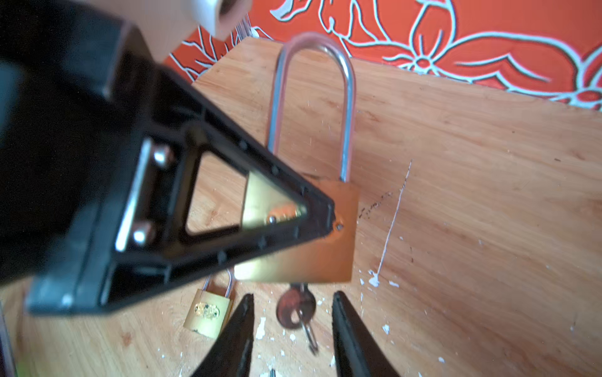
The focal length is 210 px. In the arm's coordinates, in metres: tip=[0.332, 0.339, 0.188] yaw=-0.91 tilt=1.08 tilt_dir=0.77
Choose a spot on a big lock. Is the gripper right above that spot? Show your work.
Big lock: at (313, 248)
Where the gripper would land: (295, 304)
Error right in the picture ≈ 0.013 m
Error up in the picture ≈ 0.019 m
Picture right, in the arm's axes = (cos(yaw), sin(yaw)) = (cos(-0.91), sin(-0.91)) = (0.614, -0.790)
Picture up, in the arm's axes = (-sin(yaw), cos(yaw)) = (0.790, 0.614)
Move = error right × picture right + error up × picture up = 0.013 × (0.614, -0.790) + 0.019 × (0.790, 0.614) = (0.023, 0.001) m
New position = tip + move = (0.332, 0.339) + (0.023, 0.001) = (0.355, 0.340) m
Length of the move = √(0.023² + 0.001²) = 0.023 m
Lined up (within 0.02 m)? 0.023 ≥ 0.02, so no
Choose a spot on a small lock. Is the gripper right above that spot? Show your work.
Small lock: at (208, 310)
Where the gripper would land: (295, 304)
Error right in the picture ≈ -0.132 m
Error up in the picture ≈ 0.014 m, after correcting for the viewing angle (in raw pixels, the point is below the landing spot)
Picture right, in the arm's axes = (cos(yaw), sin(yaw)) = (cos(-0.91), sin(-0.91)) = (0.614, -0.790)
Picture up, in the arm's axes = (-sin(yaw), cos(yaw)) = (0.790, 0.614)
Move = error right × picture right + error up × picture up = -0.132 × (0.614, -0.790) + 0.014 × (0.790, 0.614) = (-0.070, 0.113) m
New position = tip + move = (0.332, 0.339) + (-0.070, 0.113) = (0.262, 0.452) m
Length of the move = √((-0.070)² + 0.113²) = 0.133 m
Lined up (within 0.02 m)? 0.133 ≥ 0.02, so no
